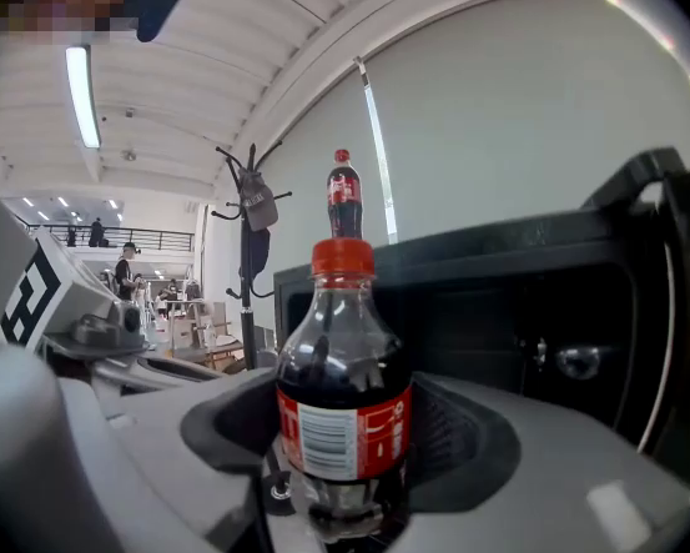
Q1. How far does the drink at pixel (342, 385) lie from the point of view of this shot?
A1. Looks like 6 centimeters.

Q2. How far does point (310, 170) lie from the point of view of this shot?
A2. Looks like 121 centimeters.

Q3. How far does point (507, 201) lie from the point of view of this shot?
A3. Looks like 47 centimeters.

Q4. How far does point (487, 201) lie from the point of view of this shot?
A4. Looks like 52 centimeters.

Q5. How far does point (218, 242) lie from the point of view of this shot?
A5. Looks like 256 centimeters.

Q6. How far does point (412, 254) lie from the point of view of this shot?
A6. Looks like 14 centimeters.

